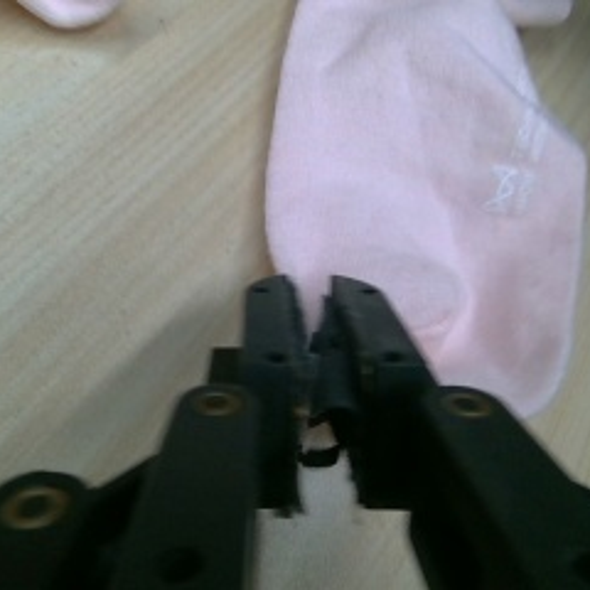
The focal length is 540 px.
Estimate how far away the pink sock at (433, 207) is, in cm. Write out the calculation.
Actual size ≈ 6.9 cm
Endpoints: (266, 207), (583, 207)
Apparent size = 583 - 266 = 317 px
Depth = focal length · actual size / apparent size = 540 · 6.9 / 317 = 11.8 cm
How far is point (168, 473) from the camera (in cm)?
5.7
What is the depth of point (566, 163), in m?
0.12
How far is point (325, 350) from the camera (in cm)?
8.8
